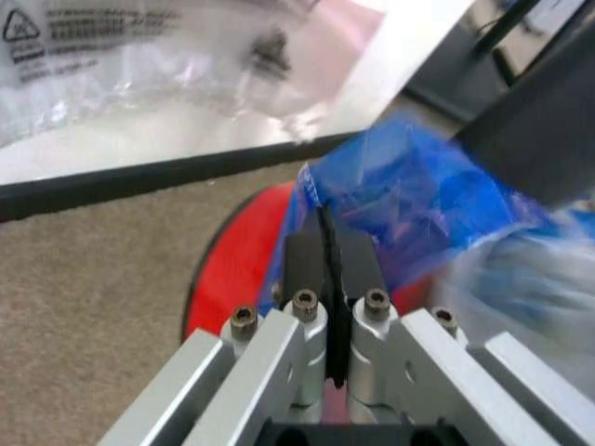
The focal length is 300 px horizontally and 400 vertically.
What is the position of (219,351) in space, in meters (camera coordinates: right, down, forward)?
(-0.019, 0.024, 0.075)

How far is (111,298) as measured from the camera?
1.259 feet

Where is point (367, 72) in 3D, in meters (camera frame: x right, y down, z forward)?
(0.119, -0.191, 0.503)

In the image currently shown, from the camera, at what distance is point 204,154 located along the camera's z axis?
452mm

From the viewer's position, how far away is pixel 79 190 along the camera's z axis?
0.370m

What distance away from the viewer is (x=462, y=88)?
1.089 m

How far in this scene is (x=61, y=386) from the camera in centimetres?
33.1

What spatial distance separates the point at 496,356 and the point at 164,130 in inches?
14.95

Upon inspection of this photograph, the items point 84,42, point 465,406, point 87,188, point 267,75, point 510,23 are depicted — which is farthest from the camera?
point 510,23

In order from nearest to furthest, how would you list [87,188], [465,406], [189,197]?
[465,406], [87,188], [189,197]

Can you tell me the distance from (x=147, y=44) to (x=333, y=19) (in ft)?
0.506

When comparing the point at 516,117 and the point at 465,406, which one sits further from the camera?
the point at 516,117

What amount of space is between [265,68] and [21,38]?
182 millimetres

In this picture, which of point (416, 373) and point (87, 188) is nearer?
point (416, 373)

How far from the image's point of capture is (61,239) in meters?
0.373

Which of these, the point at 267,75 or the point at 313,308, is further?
the point at 267,75

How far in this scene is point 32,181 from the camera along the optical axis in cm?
33.2

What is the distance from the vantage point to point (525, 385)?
0.064 m

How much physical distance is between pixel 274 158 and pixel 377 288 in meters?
0.483

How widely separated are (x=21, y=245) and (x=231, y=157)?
0.277m

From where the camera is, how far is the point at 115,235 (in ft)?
1.340

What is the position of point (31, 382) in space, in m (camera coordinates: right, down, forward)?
(-0.283, 0.126, 0.319)

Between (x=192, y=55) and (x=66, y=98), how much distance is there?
0.322ft
